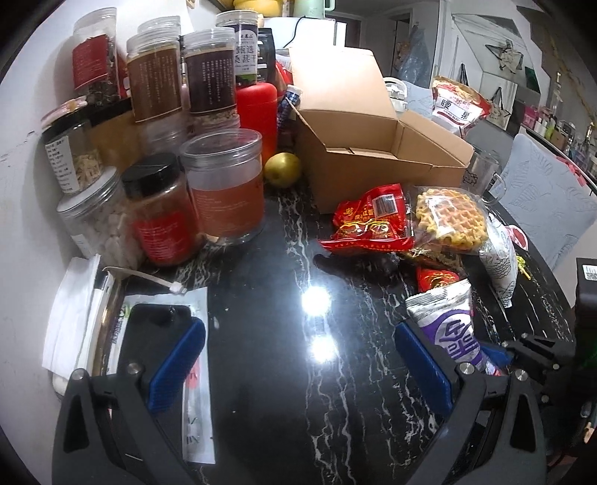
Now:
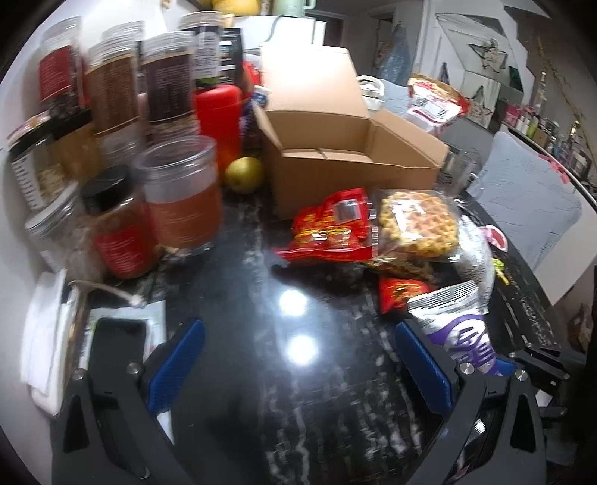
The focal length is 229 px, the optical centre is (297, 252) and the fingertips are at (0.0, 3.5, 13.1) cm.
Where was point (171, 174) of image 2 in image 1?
[218, 162]
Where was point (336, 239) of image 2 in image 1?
[377, 230]
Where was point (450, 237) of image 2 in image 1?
[480, 231]
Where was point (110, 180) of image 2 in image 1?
[153, 166]
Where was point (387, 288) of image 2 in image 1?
[424, 278]
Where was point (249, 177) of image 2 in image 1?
[288, 171]
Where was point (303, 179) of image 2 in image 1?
[343, 174]
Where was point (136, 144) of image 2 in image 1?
[178, 134]
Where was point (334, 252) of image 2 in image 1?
[377, 242]
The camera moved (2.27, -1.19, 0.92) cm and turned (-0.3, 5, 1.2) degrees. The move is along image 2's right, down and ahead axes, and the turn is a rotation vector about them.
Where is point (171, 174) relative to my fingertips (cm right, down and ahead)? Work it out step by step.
Match in image 1: (218, 162)
Lens distortion: too large to triangulate
Depth by eye ≈ 16.6 cm
Right of the camera ≈ -10.8 cm
Down from the camera ≈ -6.7 cm
Offset = (right, down, depth) − fingertips = (-10.8, -6.7, 16.6) − (0.0, 3.5, 13.1) = (-10.8, -10.2, 3.5) cm
Between the fingers? no
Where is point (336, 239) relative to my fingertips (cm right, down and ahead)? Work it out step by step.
Match in image 1: (377, 230)
Lens distortion: too large to triangulate
Depth by eye ≈ 21.2 cm
Right of the camera = (x − centre x) × depth ÷ focal length = (336 − 297) × 21.2 ÷ 229 = 3.6 cm
Down from the camera = (y − centre y) × depth ÷ focal length = (239 − 252) × 21.2 ÷ 229 = -1.2 cm
Offset = (right, down, depth) − fingertips = (3.6, -1.2, 21.2) − (0.0, 3.5, 13.1) = (3.6, -4.7, 8.1) cm
Between the fingers? no
